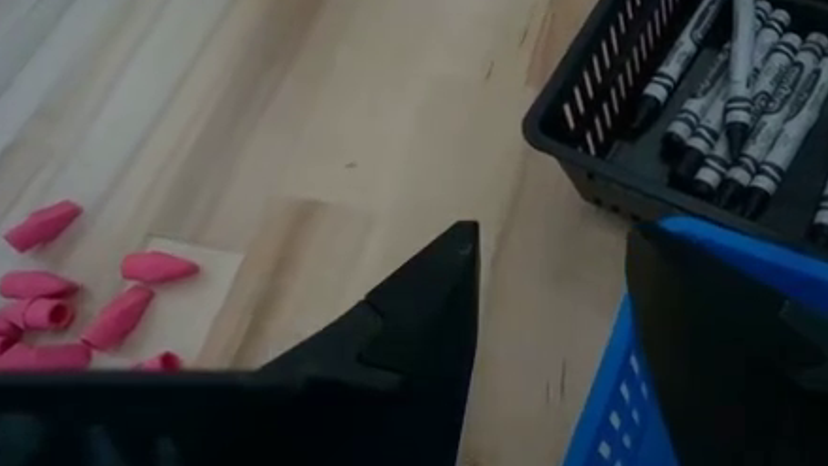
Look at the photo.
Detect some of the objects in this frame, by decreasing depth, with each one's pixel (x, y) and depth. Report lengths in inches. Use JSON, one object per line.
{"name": "pink eraser cap", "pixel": [44, 225], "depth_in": 9.4}
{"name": "pink eraser cap", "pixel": [151, 266], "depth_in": 8.7}
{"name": "pink crayon", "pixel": [42, 314], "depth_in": 8.5}
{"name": "pink eraser cap", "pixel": [119, 317], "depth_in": 8.4}
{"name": "pink eraser cap", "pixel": [166, 361], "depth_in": 8.0}

